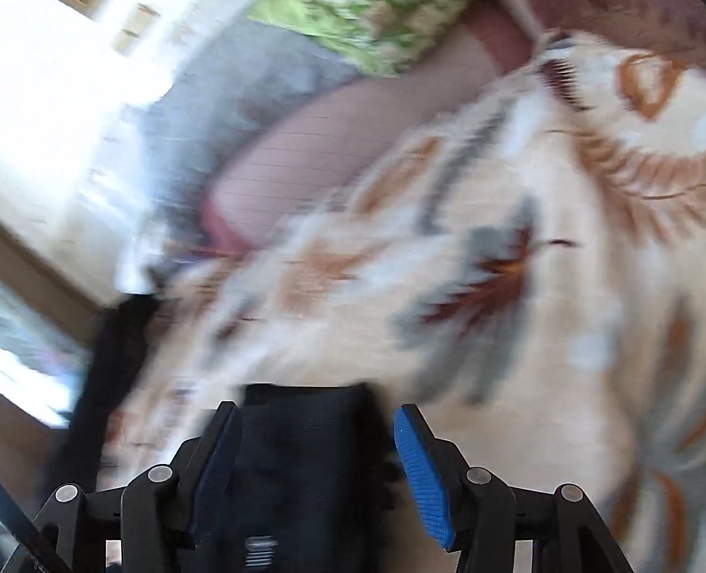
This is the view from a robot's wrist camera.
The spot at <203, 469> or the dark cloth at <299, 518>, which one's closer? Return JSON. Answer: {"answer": "spot at <203, 469>"}
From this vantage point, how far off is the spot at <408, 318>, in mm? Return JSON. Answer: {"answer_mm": 254}
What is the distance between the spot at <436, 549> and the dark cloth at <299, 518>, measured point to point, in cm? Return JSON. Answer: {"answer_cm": 7.7}
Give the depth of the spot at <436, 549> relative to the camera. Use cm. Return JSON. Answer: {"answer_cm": 12.0}
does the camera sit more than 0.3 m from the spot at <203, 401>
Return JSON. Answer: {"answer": true}
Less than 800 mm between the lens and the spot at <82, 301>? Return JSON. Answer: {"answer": false}
